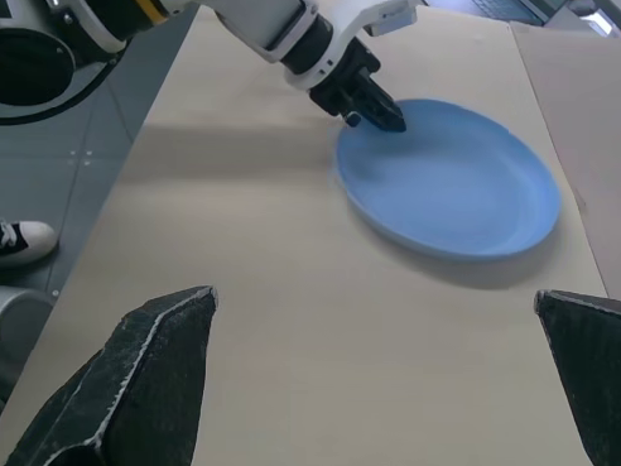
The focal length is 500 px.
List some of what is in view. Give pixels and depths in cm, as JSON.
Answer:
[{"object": "blue plate", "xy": [449, 181], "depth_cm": 43.3}]

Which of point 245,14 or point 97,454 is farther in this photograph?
point 245,14

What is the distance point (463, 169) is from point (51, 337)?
1.133 feet

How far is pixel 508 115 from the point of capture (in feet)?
1.71

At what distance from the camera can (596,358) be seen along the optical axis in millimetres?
78

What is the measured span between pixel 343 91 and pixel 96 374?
385 mm

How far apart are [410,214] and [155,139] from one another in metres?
0.22

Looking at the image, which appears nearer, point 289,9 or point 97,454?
point 97,454

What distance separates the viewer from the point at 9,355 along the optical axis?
42.4cm

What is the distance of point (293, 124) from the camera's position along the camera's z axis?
457 mm

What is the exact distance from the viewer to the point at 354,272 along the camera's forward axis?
1.183 ft

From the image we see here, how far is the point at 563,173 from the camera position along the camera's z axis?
1.558ft

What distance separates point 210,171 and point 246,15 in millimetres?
120

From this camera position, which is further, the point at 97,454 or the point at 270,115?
the point at 270,115

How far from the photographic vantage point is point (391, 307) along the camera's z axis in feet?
1.13

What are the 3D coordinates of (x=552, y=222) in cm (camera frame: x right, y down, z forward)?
(19.4, -0.8, 39.2)

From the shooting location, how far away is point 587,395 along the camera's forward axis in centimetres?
8.1

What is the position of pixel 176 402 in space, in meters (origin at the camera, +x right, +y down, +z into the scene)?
(-0.021, 0.026, 0.078)
